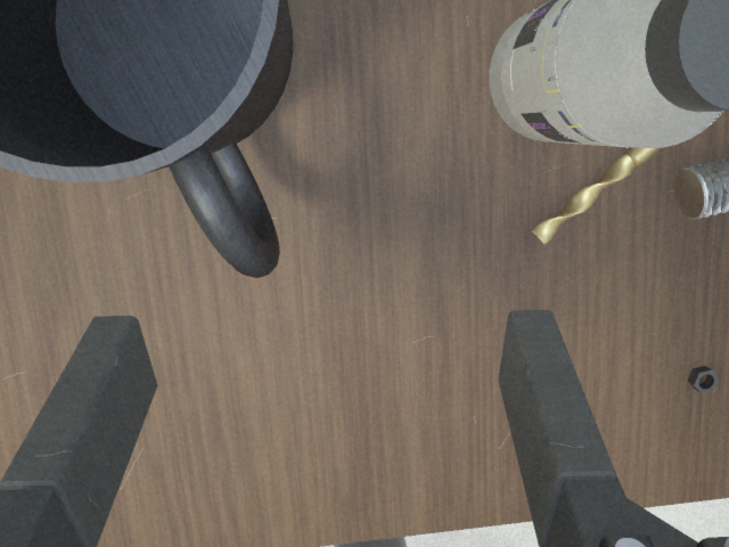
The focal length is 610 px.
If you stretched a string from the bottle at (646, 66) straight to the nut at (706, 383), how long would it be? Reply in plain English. About 17 cm.
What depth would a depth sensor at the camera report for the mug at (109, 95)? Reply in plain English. Depth: 21 cm.
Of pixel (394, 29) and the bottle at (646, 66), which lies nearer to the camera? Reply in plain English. Pretty sure it's the bottle at (646, 66).
